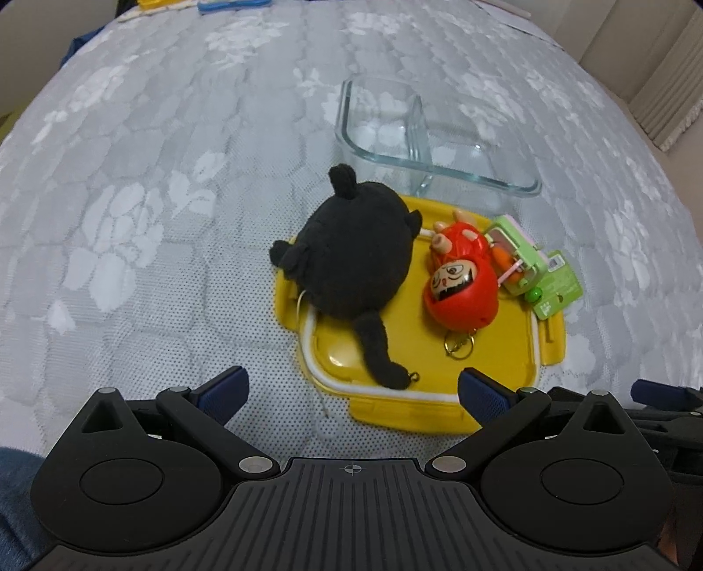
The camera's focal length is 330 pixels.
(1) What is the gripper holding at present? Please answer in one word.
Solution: Nothing
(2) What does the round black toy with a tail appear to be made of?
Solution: Soft plush fabric
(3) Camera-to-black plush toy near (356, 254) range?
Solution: 18.2cm
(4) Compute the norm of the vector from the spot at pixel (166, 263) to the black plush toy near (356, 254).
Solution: 14.7cm
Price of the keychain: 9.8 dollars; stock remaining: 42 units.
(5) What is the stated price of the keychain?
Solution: The stated price of the keychain is 9.8 dollars.
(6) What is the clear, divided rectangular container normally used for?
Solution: Storing food
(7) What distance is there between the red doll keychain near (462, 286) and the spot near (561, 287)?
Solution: 13.4cm
